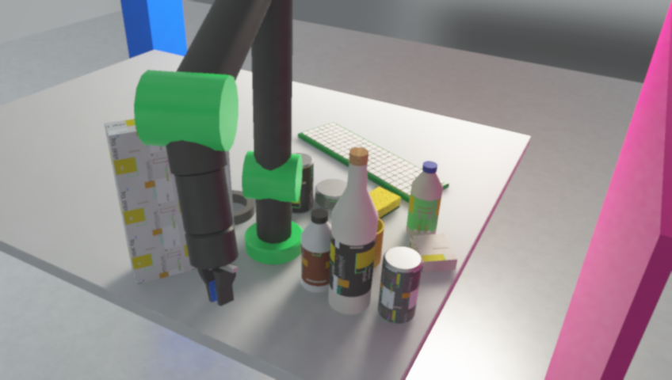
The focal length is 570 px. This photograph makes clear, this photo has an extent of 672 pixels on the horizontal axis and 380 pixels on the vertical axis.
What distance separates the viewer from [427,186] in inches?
44.62

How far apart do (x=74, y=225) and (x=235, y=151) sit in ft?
1.486

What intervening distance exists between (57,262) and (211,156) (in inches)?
23.44

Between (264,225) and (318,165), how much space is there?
1.311 feet

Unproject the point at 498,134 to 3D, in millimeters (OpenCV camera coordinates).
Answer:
(470, -162, 1648)

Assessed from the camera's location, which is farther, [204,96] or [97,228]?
[97,228]

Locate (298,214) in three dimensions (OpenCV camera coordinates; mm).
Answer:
(-83, 55, 1252)

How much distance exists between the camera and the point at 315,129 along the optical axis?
1.589 meters

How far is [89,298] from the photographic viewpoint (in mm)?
2345

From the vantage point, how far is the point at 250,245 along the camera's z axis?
109.8 centimetres

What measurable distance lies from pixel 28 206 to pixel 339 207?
2.480 ft

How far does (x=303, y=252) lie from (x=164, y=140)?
41.5cm

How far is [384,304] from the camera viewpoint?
0.964 m

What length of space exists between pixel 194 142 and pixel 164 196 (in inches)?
13.93

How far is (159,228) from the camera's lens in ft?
3.286

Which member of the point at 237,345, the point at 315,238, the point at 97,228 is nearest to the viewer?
the point at 237,345

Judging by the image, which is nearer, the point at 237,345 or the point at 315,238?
the point at 237,345

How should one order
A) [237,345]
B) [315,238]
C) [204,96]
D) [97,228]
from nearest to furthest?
1. [204,96]
2. [237,345]
3. [315,238]
4. [97,228]

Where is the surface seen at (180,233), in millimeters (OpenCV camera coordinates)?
(-281, 79, 1026)

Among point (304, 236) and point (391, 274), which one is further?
point (304, 236)

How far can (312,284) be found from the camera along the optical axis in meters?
1.030

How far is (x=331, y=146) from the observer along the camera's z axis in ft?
4.940

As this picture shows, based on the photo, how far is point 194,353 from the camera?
6.949 feet
